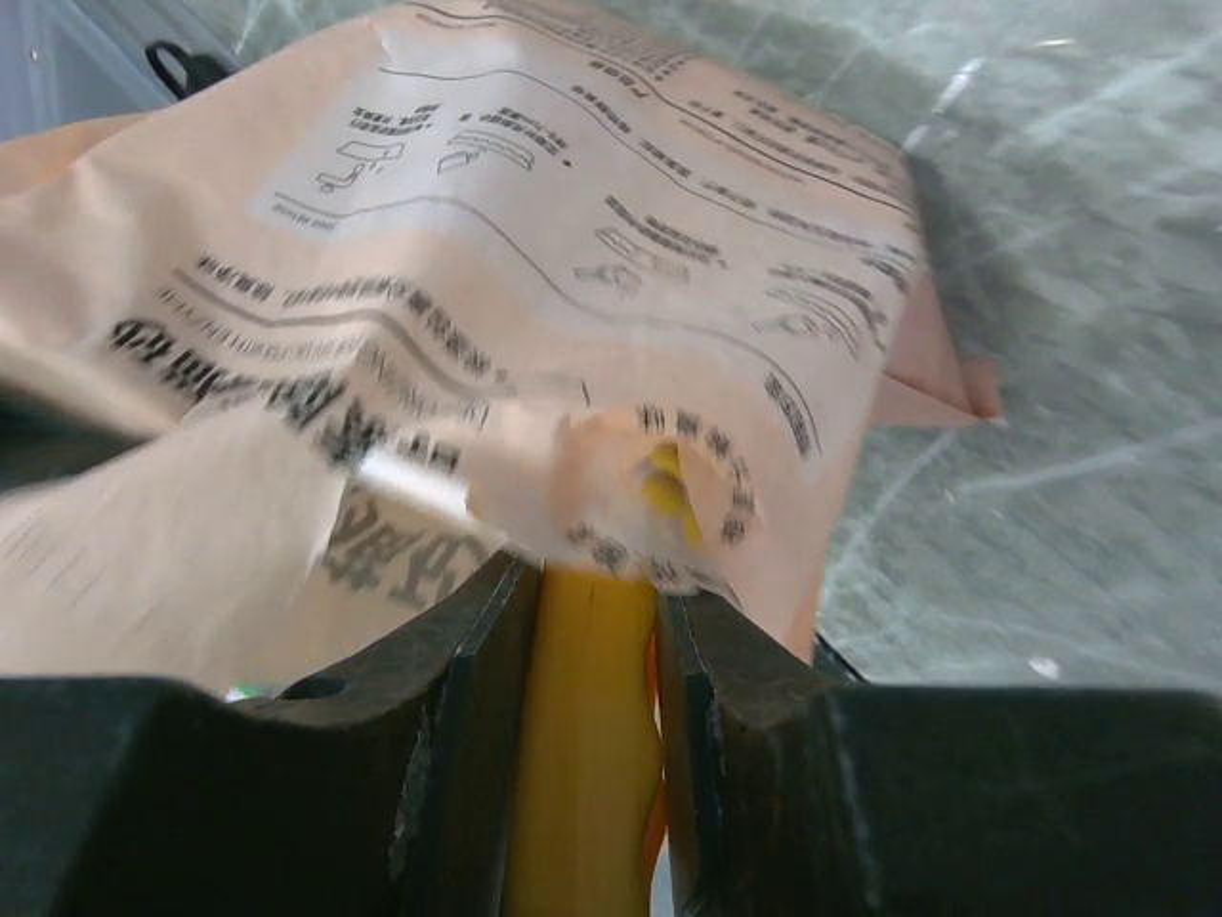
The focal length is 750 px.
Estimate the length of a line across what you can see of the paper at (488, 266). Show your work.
Actual size ≈ 27.6 cm
Edges: (84, 136), (968, 420)
Size in the image = sqrt((968 - 84)^2 + (420 - 136)^2) = 928 px
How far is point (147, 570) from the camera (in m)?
0.121
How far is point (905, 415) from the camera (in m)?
0.267
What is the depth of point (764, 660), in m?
0.084
